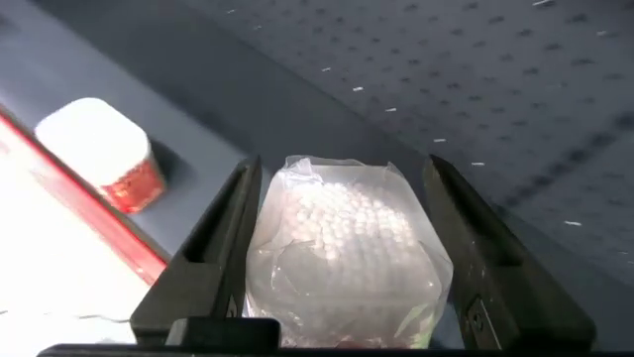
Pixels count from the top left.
the spot at (x=101, y=237) z distance from camera (inches): 13.1
the spot at (x=116, y=254) z-depth (inches): 13.0
distance from camera to the spot at (x=343, y=90) (inches): 17.2
point-to-point distance the spot at (x=101, y=237)–the spot at (x=364, y=108) (inches): 13.6
